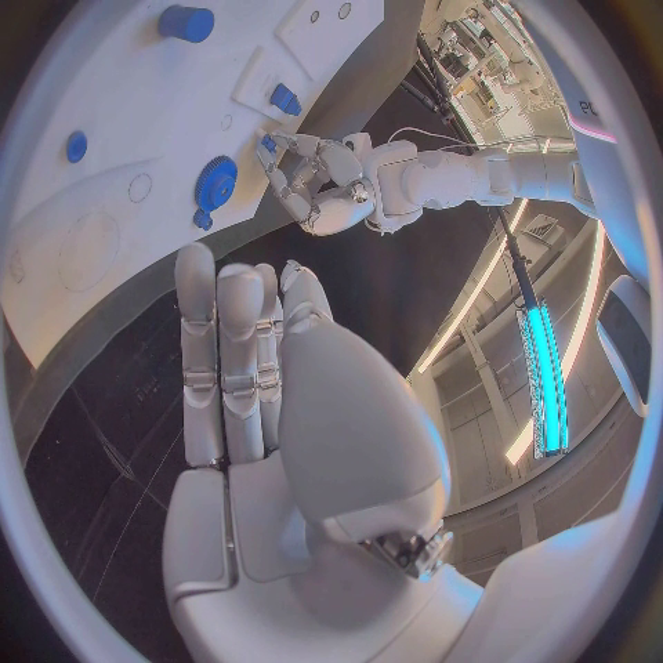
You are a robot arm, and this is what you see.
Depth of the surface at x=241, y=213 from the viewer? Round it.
12 inches
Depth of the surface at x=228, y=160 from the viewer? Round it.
7 inches
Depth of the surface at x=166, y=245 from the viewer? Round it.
7 inches
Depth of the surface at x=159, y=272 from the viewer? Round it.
7 inches
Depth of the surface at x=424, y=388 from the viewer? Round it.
86 inches
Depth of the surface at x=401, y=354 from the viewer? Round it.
45 inches
